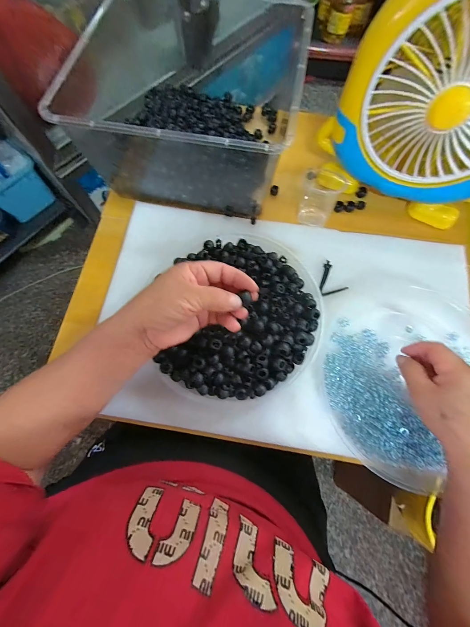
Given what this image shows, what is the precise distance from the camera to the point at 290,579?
18.8cm

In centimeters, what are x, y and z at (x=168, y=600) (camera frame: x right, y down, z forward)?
(-4.2, 17.9, 16.0)

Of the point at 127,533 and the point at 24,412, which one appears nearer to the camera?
the point at 127,533

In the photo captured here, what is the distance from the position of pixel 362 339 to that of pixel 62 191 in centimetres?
109.5

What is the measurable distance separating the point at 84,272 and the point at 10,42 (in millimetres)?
830

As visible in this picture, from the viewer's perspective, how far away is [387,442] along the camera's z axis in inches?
12.04

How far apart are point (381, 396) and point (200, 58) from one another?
121.7 centimetres

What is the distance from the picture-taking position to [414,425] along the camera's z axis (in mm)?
310

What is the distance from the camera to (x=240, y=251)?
1.136ft

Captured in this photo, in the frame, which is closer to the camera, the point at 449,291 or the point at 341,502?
the point at 449,291

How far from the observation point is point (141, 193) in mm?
423

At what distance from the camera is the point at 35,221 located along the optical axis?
2.878 feet

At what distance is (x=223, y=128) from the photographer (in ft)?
1.534

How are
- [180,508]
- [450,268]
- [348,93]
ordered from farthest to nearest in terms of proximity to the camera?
1. [450,268]
2. [348,93]
3. [180,508]

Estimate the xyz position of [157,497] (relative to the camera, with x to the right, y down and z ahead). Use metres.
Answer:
(-0.064, 0.152, 0.212)

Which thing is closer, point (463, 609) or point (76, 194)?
point (463, 609)

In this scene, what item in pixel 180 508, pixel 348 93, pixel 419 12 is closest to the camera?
pixel 180 508

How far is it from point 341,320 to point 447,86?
284 millimetres

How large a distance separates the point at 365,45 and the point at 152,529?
0.540 meters

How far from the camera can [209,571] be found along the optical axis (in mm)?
183

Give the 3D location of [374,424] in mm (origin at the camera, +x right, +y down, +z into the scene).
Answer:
(169, 134, 310)

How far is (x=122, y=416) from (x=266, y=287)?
0.742ft

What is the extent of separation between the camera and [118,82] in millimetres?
875
